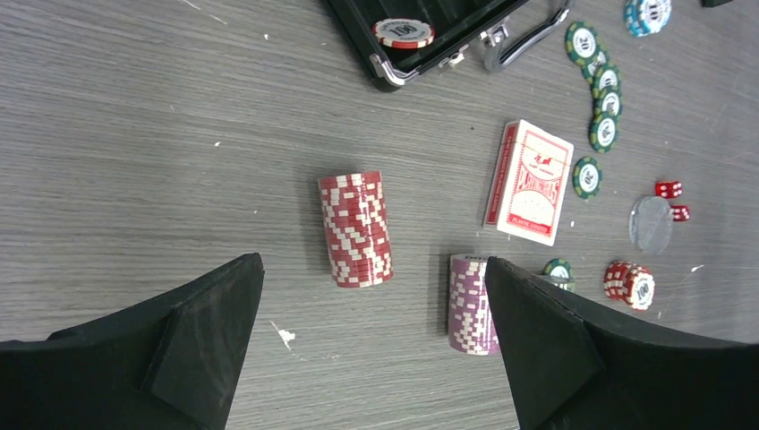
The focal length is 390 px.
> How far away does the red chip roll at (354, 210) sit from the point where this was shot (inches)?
8.9
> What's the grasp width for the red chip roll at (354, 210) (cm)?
3.8
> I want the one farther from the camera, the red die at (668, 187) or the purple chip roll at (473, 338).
red die
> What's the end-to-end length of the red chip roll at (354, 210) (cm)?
6.6
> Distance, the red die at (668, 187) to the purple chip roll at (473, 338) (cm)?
30.4
